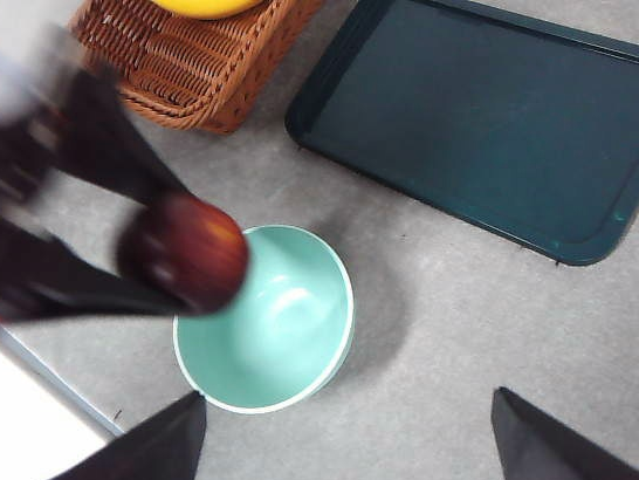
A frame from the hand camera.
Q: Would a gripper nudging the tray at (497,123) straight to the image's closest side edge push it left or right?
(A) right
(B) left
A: A
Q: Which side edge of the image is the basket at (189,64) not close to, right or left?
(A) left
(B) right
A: B
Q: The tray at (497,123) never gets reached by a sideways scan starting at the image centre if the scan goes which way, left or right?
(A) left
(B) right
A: A
